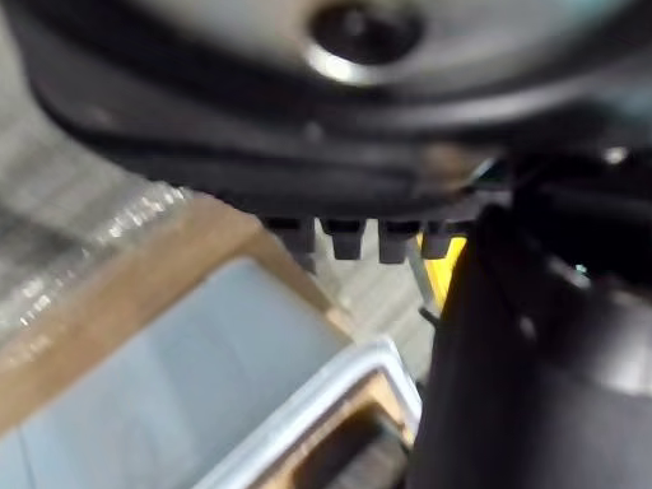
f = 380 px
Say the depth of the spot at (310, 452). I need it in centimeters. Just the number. 41.3
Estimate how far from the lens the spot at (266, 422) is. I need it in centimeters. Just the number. 39.2
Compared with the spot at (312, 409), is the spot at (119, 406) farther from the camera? yep
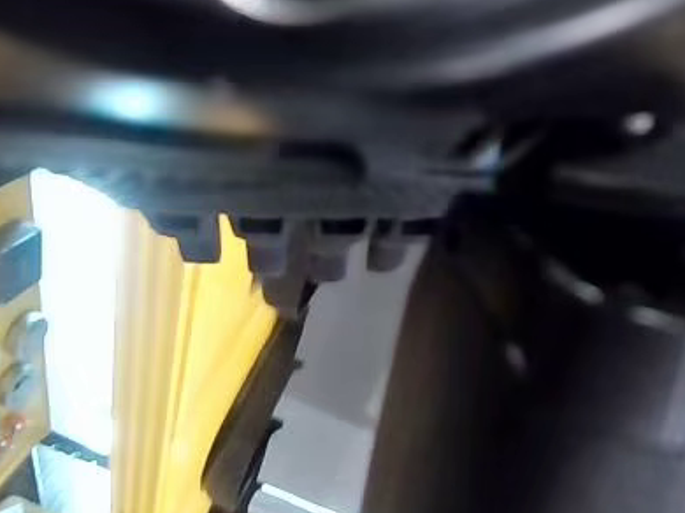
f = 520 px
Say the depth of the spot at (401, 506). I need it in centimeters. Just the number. 6.2
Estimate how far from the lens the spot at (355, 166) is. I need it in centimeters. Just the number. 6.1
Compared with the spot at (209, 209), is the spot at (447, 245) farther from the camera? nope
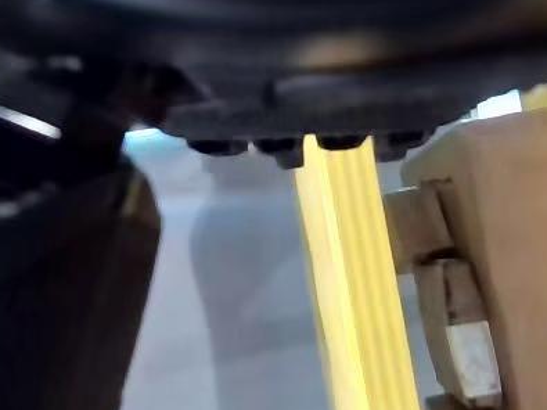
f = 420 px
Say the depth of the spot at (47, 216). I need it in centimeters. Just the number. 4.8
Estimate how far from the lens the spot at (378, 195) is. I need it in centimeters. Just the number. 32.9
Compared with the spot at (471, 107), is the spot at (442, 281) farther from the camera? yep
